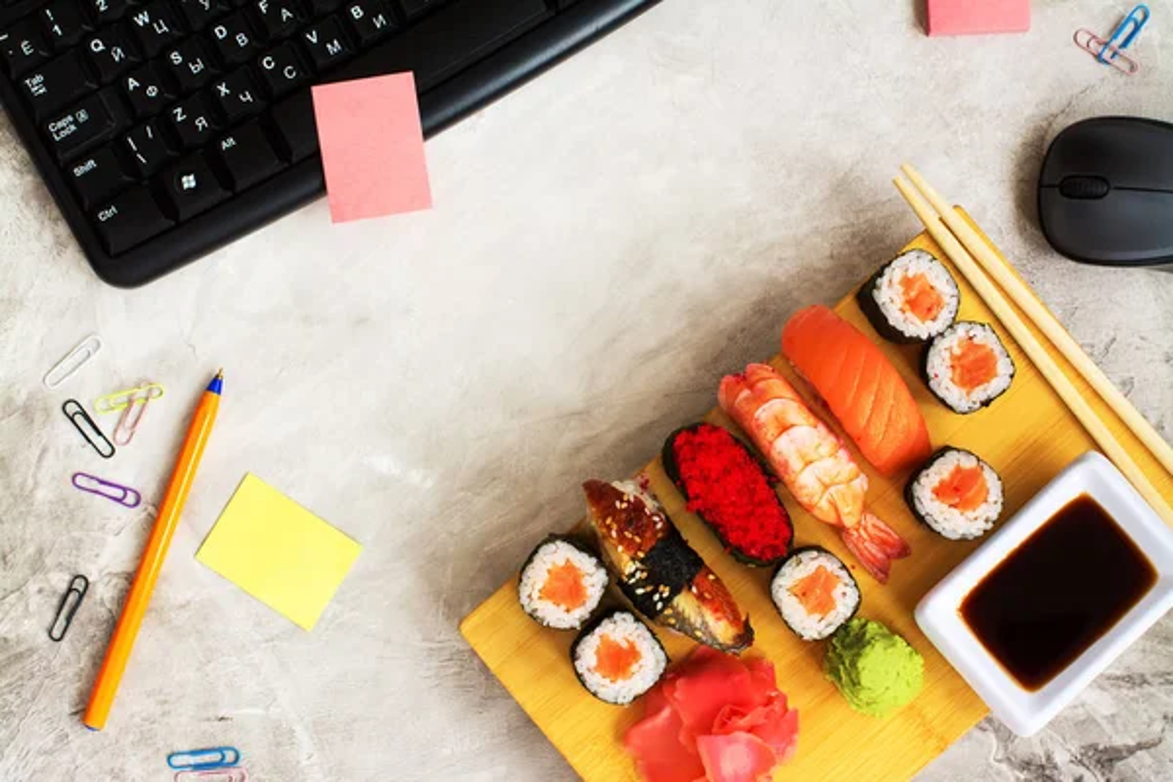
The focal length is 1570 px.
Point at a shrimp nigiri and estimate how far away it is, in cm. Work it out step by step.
Position in the image: (810, 464)
Edges: (739, 374), (890, 565)
Apparent span = √((890 − 739)² + (565 − 374)²) = 243 px
Real span ≈ 8.8 cm
Depth = focal length × real span ÷ apparent span = 1570 × 8.8 ÷ 243 = 56.9 cm
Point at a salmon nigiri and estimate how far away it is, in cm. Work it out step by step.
Position in the image: (859, 388)
Edges: (798, 311), (917, 464)
Apparent span = √((917 − 798)² + (464 − 311)²) = 194 px
Real span ≈ 7.0 cm
Depth = focal length × real span ÷ apparent span = 1570 × 7.0 ÷ 194 = 56.6 cm
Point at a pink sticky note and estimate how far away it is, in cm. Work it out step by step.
Position in the image: (372, 147)
Edges: (362, 79), (382, 214)
Apparent span = √((382 − 362)² + (214 − 79)²) = 136 px
Real span ≈ 5.0 cm
Depth = focal length × real span ÷ apparent span = 1570 × 5.0 ÷ 136 = 57.7 cm
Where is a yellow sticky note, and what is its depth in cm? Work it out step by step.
Position in the image: (278, 552)
Edges: (223, 513), (335, 591)
Apparent span = √((335 − 223)² + (591 − 513)²) = 136 px
Real span ≈ 5.2 cm
Depth = focal length × real span ÷ apparent span = 1570 × 5.2 ÷ 136 = 60.0 cm
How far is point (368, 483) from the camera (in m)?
0.607
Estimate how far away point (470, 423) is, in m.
0.609
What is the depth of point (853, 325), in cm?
57.8
